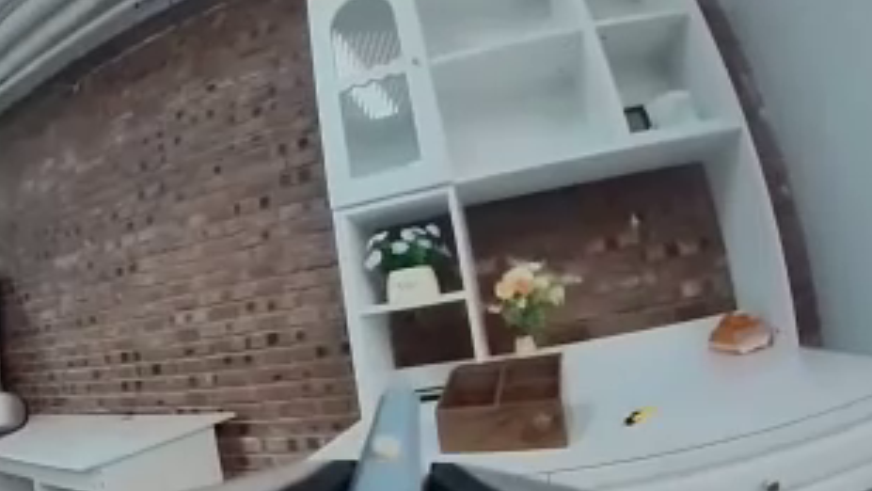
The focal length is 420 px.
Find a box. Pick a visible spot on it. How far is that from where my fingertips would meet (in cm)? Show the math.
Where the fingertips would meet: at (370, 448), depth ≈ 10.7 cm
Box: at (503, 404), depth ≈ 59.2 cm
Ahead = object depth − fingertip depth = 59.2 − 10.7 = 48.5 cm
Right of the fingertips ≈ 16.4 cm
Down from the fingertips ≈ 17.5 cm
Distance = √(ahead² + right² + down²) = √(48.5² + 16.4² + 17.5²) = 54.1 cm
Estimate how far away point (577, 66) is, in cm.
105.2
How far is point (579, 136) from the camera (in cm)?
113.1
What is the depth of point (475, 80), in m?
1.11
